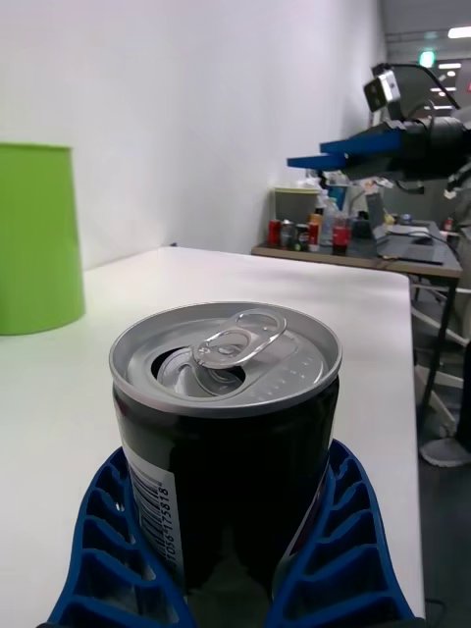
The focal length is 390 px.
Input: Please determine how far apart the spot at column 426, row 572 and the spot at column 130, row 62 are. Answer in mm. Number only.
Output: 1530
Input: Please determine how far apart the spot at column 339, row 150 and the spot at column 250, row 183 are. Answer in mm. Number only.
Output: 987
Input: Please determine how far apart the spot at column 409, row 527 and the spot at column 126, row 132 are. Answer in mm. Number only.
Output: 843
